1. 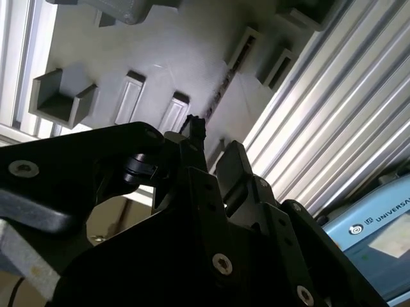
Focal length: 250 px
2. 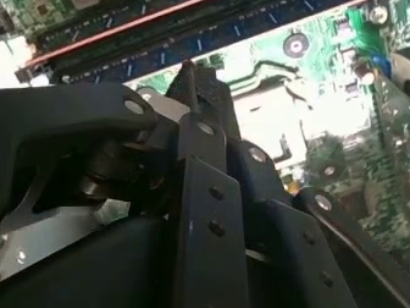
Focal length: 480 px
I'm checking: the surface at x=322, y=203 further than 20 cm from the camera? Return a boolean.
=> False
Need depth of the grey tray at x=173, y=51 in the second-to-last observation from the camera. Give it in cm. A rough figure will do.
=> 23
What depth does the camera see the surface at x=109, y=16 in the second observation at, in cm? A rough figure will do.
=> 19
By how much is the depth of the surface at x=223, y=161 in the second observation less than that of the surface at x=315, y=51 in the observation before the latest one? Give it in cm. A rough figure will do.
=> 13
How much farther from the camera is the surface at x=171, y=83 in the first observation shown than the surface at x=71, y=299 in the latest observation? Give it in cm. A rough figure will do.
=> 18
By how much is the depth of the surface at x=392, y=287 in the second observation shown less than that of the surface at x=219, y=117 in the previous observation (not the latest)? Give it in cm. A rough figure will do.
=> 16
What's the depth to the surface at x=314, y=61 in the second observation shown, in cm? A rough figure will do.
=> 23
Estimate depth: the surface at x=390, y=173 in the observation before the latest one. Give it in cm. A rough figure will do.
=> 30
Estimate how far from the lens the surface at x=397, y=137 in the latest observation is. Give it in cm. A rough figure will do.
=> 23
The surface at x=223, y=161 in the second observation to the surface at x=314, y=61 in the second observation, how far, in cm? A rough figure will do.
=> 13
